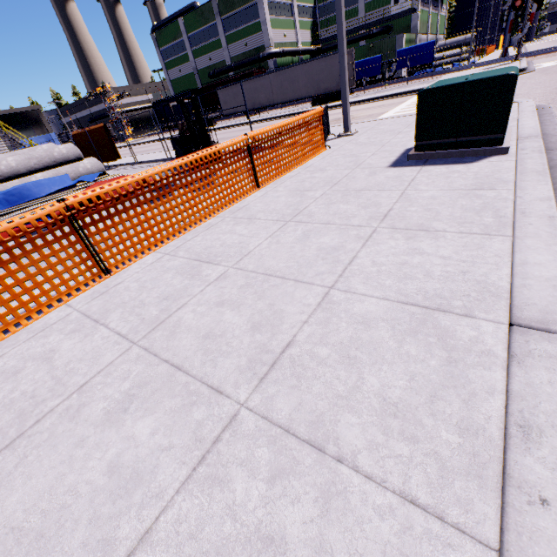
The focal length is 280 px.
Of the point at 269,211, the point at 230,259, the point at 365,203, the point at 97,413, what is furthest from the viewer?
the point at 269,211

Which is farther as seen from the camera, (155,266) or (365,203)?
(365,203)

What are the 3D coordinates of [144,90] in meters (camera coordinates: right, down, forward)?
(-35.09, -49.18, 72.69)

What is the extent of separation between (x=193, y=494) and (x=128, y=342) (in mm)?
1487

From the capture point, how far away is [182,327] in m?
2.45

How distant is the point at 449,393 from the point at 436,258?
1415mm

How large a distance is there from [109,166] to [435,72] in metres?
32.5

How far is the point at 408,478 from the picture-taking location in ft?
4.05

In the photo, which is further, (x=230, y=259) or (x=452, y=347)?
(x=230, y=259)

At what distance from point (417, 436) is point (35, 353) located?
3.16 meters

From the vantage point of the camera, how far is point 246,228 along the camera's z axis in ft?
13.4

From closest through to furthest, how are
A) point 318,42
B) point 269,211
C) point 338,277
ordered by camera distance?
point 338,277 → point 269,211 → point 318,42

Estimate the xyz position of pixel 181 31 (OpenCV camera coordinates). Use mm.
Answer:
(-16191, -41168, 46469)

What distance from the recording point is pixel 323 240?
3.27 metres

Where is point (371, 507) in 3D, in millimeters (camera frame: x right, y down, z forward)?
(392, 969, 1177)

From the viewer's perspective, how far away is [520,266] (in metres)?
2.18

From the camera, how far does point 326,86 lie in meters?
24.7

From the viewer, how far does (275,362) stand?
1922 mm

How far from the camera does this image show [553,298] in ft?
6.11

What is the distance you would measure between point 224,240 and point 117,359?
207 cm

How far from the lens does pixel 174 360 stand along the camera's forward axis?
2.13m

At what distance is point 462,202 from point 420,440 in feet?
10.0
